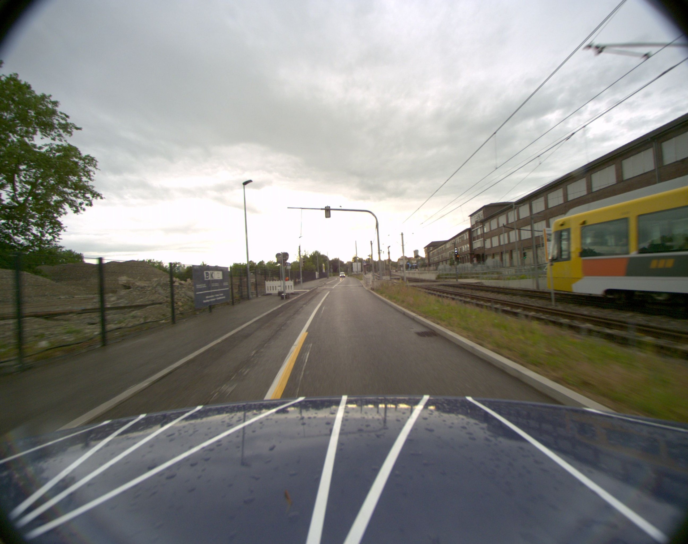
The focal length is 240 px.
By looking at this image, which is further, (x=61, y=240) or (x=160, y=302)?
(x=61, y=240)

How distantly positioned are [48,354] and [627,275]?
15.6 metres

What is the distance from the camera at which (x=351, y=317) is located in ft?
30.0

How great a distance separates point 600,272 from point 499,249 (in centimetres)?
6052

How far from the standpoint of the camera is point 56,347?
591cm

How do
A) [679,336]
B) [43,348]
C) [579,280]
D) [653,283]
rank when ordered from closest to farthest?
[43,348] < [679,336] < [653,283] < [579,280]

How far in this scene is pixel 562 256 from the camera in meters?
9.78

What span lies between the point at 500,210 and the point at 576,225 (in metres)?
69.5

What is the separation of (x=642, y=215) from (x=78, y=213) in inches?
1409

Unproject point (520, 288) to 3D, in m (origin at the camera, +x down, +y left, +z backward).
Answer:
(0.95, -12.42, -17.13)

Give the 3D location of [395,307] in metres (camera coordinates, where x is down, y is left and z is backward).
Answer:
(1.45, -2.22, -10.63)

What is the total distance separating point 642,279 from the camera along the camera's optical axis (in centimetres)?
710

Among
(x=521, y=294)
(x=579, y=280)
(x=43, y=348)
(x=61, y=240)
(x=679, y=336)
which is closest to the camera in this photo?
(x=43, y=348)

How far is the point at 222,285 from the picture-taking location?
39.4 ft

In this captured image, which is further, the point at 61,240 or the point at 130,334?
the point at 61,240

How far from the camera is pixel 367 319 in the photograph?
343 inches

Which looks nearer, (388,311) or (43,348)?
(43,348)

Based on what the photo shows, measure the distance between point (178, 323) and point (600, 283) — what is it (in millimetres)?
14888

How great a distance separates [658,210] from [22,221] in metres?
41.2

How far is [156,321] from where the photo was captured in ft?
29.5

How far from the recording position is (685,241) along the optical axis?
7.23 meters

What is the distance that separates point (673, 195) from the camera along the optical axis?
660 cm

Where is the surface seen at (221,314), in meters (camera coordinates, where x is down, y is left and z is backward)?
(1.76, 5.54, -10.78)
